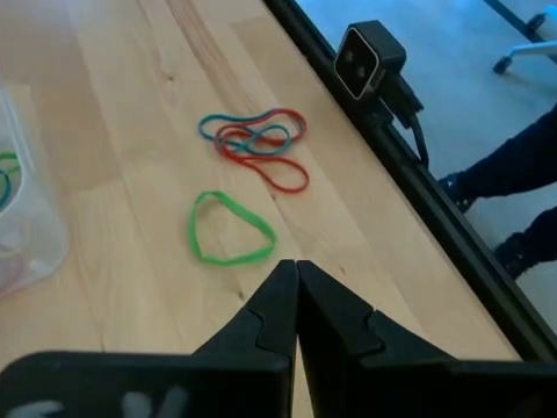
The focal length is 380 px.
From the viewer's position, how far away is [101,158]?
26.9cm

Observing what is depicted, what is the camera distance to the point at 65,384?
1.34 inches

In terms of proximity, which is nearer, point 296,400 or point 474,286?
point 296,400

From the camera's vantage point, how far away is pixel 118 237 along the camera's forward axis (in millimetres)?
241

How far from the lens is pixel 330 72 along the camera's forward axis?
0.333 m

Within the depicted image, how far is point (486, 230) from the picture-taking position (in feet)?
4.115

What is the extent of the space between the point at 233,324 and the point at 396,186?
0.806 ft

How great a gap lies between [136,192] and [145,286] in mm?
70

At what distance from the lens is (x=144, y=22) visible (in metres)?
0.350

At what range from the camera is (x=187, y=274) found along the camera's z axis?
0.235 m

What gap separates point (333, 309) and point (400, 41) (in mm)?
1803

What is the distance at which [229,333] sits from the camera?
6.4 cm

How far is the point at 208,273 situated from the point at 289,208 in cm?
7.4

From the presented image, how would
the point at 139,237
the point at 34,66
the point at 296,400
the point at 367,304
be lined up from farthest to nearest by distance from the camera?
1. the point at 34,66
2. the point at 139,237
3. the point at 296,400
4. the point at 367,304

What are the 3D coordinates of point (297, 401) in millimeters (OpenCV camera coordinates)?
(10, 106, 207)

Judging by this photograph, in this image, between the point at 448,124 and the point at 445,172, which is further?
the point at 448,124

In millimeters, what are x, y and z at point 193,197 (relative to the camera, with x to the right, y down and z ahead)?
(-61, -8, 263)

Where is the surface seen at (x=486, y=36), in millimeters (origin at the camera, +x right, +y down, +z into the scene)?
(913, -759, 1725)

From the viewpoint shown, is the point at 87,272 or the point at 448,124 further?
the point at 448,124

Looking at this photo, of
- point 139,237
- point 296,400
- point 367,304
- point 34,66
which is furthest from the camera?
point 34,66

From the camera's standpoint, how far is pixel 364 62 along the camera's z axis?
0.946ft

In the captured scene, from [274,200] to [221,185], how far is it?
0.132 ft

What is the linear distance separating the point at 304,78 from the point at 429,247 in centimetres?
17.8
